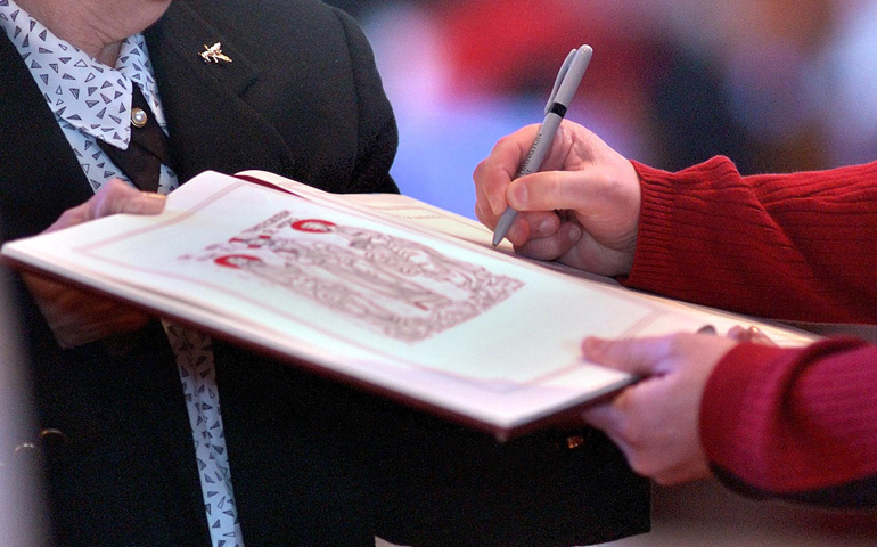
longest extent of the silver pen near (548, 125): 13.6 cm
